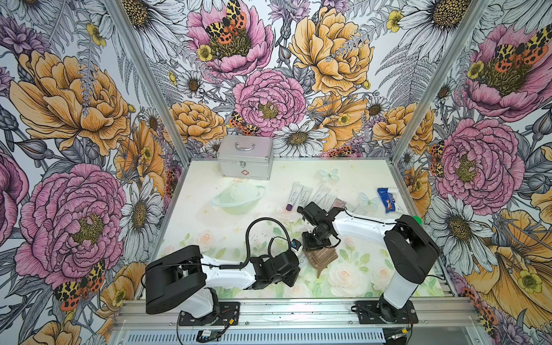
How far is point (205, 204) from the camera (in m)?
1.048
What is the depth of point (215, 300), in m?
0.660
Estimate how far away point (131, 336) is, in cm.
71.8
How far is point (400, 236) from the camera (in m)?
0.481
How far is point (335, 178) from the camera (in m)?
1.158
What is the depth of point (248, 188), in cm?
111.6
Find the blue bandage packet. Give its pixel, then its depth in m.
(387, 198), 1.030 m
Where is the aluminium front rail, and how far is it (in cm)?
(272, 322), 74.3 cm
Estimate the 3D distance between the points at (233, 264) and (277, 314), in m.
0.355
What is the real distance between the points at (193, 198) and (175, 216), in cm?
11.1
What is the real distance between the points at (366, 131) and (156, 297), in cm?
109.6
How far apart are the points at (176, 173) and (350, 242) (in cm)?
94.3
